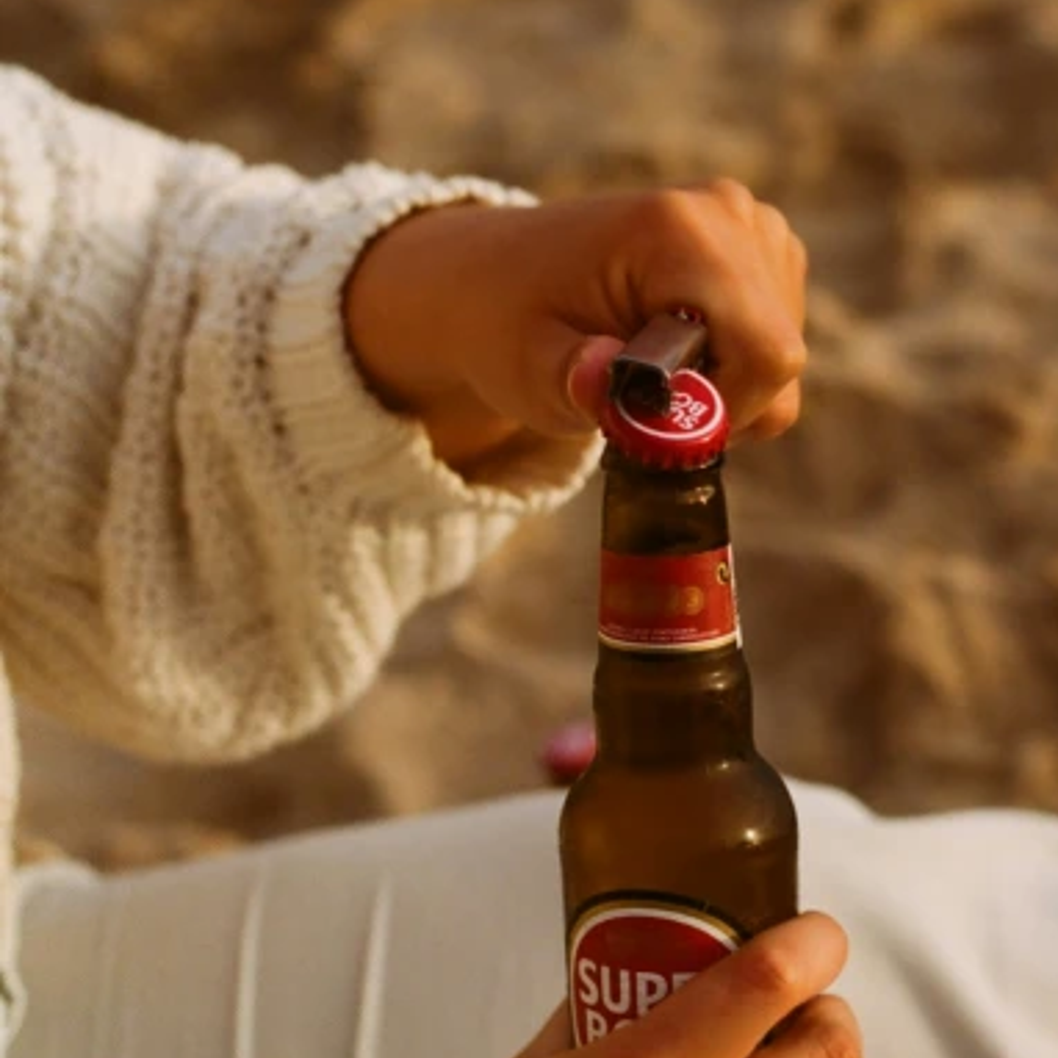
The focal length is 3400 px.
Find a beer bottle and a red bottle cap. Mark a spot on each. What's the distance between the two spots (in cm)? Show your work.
Beer bottle: at (668, 729), depth ~ 85.3 cm
Red bottle cap: at (674, 425), depth ~ 79.2 cm
Offset across the image ~ 7.3 cm
Depth offset = 85.3 - 79.2 = 6.1 cm
Total distance = sqrt(offset across the image**2 + depth offset**2) = sqrt(7.3**2 + 6.1**2) = 9.5 cm
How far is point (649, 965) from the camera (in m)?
0.840
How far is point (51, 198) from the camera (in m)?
0.993
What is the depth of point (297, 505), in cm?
100.8
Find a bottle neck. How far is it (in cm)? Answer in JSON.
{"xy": [668, 621], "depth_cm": 81.9}
